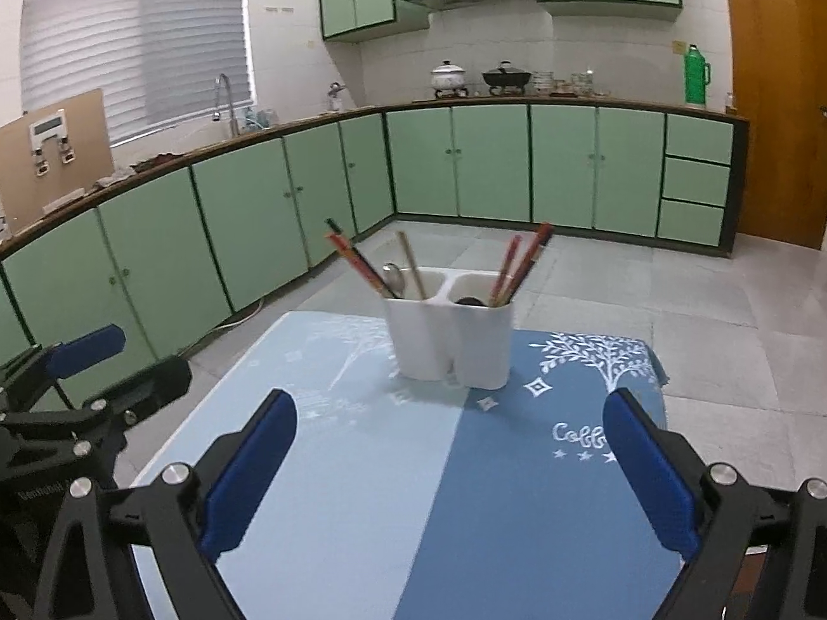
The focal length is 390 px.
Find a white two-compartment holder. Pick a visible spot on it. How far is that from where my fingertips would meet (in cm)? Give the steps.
Where the fingertips would meet: at (454, 394), depth ~ 12.9 cm
White two-compartment holder: at (436, 335), depth ~ 43.4 cm
Ahead = object depth - fingertip depth = 43.4 - 12.9 = 30.5 cm
Right of the fingertips ~ -1.7 cm
Down from the fingertips ~ 1.7 cm
Straight-line distance = sqrt(ahead**2 + right**2 + down**2) = sqrt(30.5**2 + (-1.7)**2 + 1.7**2) = 30.6 cm
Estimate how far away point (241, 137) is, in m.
1.43
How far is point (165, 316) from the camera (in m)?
1.23
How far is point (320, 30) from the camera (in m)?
2.23
